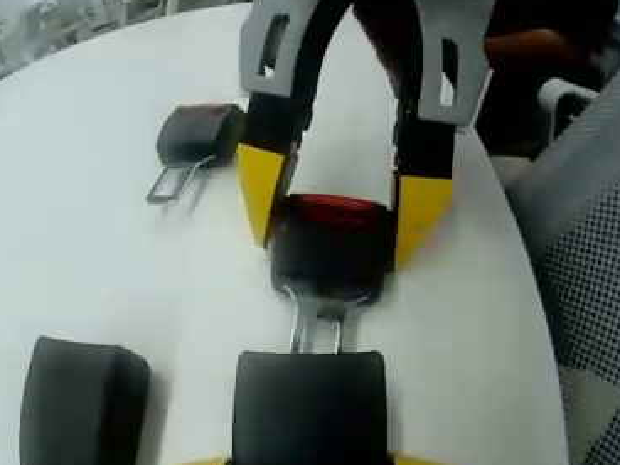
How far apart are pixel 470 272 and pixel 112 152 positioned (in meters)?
0.26

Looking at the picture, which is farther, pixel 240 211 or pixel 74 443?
pixel 240 211

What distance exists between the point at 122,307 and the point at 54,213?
0.11 m

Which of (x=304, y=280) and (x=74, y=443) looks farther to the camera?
(x=304, y=280)

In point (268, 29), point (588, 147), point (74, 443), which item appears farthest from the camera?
point (588, 147)

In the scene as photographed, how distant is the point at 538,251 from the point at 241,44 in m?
0.20

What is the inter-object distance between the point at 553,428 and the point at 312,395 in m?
0.12

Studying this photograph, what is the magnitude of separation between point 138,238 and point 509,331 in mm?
197

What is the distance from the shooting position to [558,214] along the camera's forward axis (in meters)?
0.18

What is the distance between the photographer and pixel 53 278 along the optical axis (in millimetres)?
166

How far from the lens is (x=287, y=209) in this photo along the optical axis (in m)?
0.16

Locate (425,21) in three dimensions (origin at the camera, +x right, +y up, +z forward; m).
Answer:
(0.043, 0.082, 0.113)

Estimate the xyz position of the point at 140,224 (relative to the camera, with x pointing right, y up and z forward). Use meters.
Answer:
(-0.096, 0.007, 0.188)

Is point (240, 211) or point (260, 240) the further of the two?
point (240, 211)

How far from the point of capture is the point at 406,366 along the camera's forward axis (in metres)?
0.14

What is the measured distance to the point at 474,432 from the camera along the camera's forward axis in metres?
0.12

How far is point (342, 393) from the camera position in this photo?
96mm

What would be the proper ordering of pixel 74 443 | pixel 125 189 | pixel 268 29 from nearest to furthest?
pixel 74 443 < pixel 268 29 < pixel 125 189

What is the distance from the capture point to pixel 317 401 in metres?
0.09

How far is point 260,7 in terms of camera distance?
0.12 m

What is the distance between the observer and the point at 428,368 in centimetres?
13.5

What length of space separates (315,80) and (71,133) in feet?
0.82

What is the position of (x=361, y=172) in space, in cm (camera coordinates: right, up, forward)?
(3.1, 3.6, 21.2)
